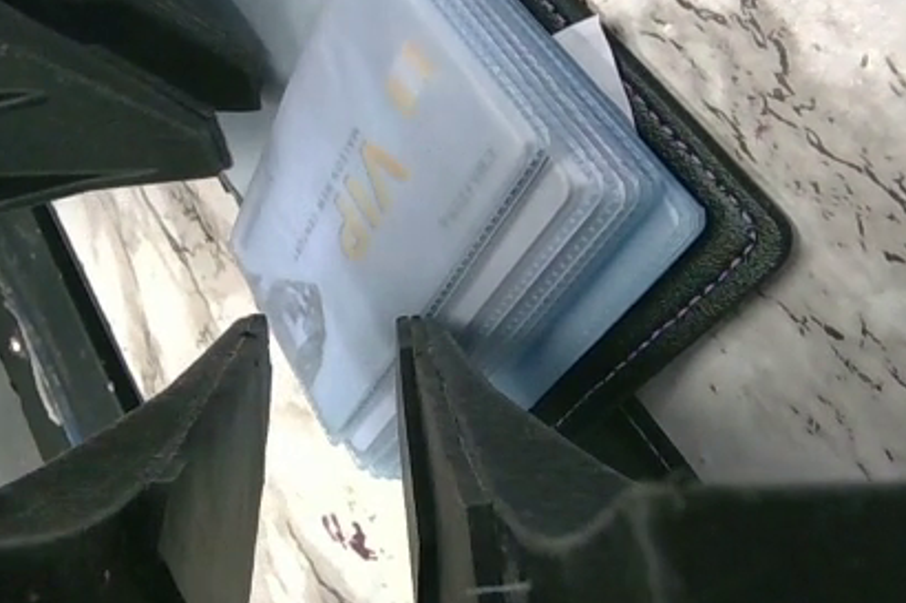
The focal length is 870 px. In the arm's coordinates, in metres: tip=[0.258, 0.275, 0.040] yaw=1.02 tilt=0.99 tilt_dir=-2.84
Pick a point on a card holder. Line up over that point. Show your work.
Card holder: at (748, 239)
Going straight down, the gripper lands at: (388, 319)
Error right in the image ≈ 0.057 m
Error up in the image ≈ 0.024 m
Image right, in the arm's axes = (cos(yaw), sin(yaw)) = (cos(1.02), sin(1.02)) = (0.523, 0.852)
Image up, in the arm's axes = (-sin(yaw), cos(yaw)) = (-0.852, 0.523)
Move = error right × image right + error up × image up = 0.057 × (0.523, 0.852) + 0.024 × (-0.852, 0.523) = (0.009, 0.061) m
Target = tip + move = (0.258, 0.275) + (0.009, 0.061) = (0.267, 0.336) m
Distance to move = √(0.009² + 0.061²) = 0.062 m
Lined up before the move (within 0.02 m)? 0.062 ≥ 0.02, so no
